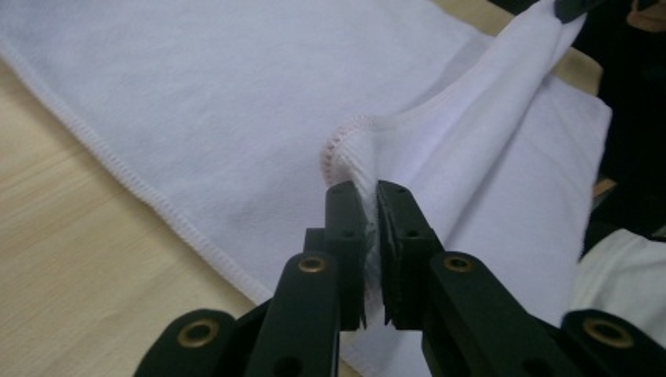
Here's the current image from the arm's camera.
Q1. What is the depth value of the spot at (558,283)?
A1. 0.191m.

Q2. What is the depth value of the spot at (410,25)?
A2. 0.329m.

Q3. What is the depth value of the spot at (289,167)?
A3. 0.191m.

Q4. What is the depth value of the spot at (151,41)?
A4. 0.224m.

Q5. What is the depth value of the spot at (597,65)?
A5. 0.402m.

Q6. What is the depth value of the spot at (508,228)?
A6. 0.202m.

